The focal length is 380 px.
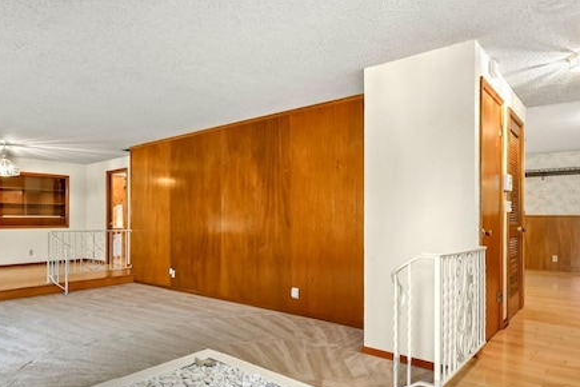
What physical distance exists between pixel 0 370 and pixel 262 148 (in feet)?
11.5

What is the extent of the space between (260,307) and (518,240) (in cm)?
296

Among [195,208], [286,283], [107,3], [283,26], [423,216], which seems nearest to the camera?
[107,3]

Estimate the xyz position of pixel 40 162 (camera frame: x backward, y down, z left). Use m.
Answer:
(-7.55, -0.67, 5.29)

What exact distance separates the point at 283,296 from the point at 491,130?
2709 millimetres

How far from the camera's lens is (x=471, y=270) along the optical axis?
288 cm

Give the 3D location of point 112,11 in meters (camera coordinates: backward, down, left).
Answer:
(-2.25, -1.09, 1.07)

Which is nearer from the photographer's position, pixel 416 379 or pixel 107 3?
pixel 107 3

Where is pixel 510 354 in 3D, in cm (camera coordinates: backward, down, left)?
(-308, 123, -164)

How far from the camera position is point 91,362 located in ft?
9.17

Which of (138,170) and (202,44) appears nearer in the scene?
(202,44)

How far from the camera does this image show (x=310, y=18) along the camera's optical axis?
8.17ft

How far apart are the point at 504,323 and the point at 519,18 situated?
8.68ft

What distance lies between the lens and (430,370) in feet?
9.65

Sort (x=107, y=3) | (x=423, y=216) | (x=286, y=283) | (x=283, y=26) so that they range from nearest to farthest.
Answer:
(x=107, y=3), (x=283, y=26), (x=423, y=216), (x=286, y=283)

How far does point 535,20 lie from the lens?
269 centimetres

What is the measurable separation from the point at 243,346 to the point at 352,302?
4.26 feet

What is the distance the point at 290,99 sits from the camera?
4207 millimetres

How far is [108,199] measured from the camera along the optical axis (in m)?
7.78

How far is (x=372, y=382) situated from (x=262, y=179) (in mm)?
2781

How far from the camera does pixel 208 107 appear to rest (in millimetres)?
4412

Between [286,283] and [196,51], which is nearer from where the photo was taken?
[196,51]

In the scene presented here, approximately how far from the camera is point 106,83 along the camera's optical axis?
3.47m
